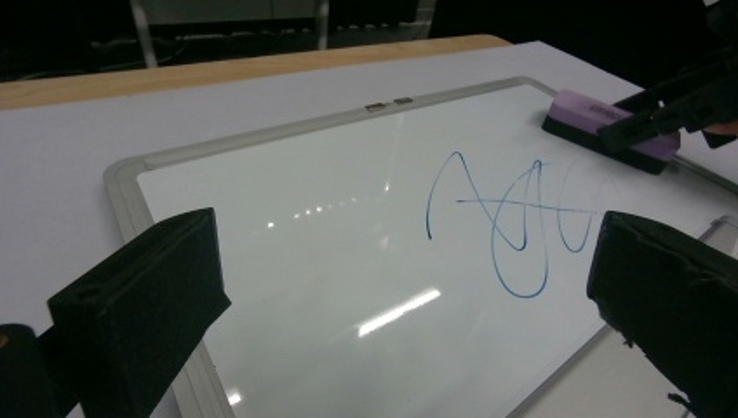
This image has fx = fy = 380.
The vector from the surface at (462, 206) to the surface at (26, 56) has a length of one hundred eighty-four centimetres.
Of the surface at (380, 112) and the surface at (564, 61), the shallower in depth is the surface at (380, 112).
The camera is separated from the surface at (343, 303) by nineteen centimetres.
